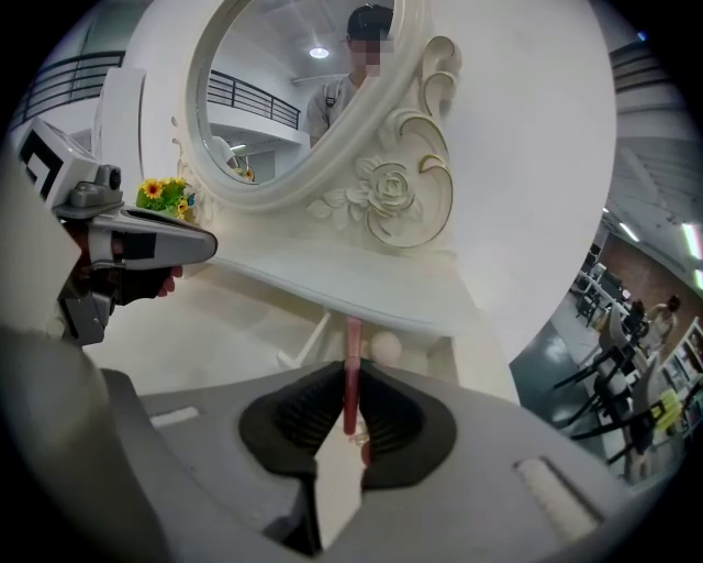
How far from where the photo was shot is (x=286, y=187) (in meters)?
0.219

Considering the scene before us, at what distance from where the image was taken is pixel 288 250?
0.806 ft

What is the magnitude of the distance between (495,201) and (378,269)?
0.186 m

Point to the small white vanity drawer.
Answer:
(303,343)

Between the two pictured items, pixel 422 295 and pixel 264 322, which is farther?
pixel 264 322

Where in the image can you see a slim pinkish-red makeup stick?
(349, 343)

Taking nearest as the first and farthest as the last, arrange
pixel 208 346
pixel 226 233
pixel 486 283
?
pixel 208 346 → pixel 486 283 → pixel 226 233

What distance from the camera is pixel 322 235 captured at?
0.854ft

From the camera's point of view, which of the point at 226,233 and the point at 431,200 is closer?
the point at 431,200

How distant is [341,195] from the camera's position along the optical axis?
218 mm

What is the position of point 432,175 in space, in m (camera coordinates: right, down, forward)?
(0.097, -0.128, 0.169)

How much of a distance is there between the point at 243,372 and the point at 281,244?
0.653 feet

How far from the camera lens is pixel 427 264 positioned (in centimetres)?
23.0

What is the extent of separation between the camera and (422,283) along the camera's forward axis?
19.5 cm

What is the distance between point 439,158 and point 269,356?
0.319 meters

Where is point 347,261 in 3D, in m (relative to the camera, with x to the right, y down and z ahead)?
(-0.005, -0.028, 0.227)

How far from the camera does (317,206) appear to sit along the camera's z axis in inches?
9.28

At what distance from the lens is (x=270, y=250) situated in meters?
0.244

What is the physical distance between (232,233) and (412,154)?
0.367 meters
